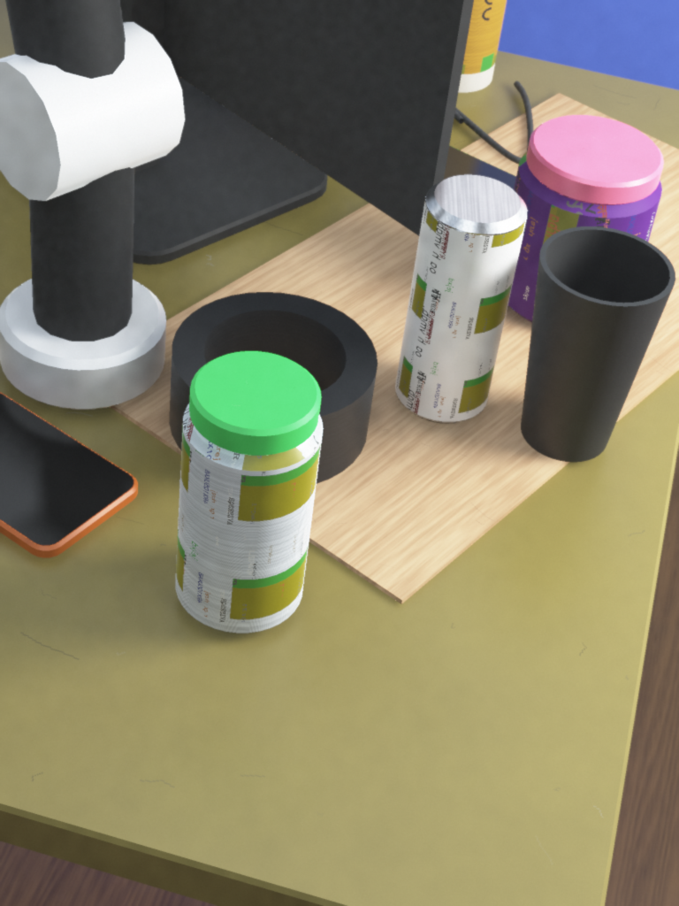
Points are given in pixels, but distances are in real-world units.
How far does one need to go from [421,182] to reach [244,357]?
209 mm

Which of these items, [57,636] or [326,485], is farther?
[326,485]

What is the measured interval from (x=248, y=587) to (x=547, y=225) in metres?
0.312

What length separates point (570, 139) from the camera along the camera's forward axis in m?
0.920

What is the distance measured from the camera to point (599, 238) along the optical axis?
2.752ft

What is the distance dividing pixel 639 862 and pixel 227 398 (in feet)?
3.552

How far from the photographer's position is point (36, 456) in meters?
0.821

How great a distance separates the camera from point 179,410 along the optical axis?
830 mm

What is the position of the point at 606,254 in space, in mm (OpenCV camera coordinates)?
(143, -106, 844)

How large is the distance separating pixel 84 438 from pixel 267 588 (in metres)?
0.171

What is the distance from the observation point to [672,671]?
1803mm

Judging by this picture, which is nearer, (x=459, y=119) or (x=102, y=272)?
(x=102, y=272)

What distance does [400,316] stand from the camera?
0.954 meters

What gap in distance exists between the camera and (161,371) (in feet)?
2.901

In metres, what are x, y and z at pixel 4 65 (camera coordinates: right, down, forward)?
(-0.159, -0.184, 0.747)

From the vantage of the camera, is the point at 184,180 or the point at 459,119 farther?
the point at 459,119

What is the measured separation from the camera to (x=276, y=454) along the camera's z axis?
2.235ft
